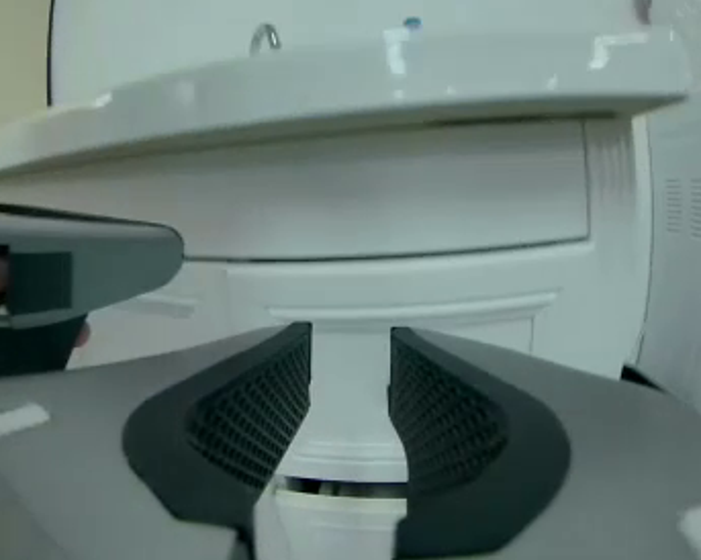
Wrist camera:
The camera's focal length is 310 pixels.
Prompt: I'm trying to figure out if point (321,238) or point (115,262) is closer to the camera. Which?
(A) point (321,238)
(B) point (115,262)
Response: B

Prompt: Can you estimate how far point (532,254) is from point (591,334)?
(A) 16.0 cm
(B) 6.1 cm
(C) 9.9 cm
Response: C

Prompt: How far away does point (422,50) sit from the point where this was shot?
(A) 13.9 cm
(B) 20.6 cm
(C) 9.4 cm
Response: A

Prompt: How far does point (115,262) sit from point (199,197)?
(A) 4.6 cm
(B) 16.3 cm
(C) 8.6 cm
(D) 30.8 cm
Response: B

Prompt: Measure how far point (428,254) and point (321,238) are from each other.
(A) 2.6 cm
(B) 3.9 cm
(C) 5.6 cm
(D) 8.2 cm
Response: D

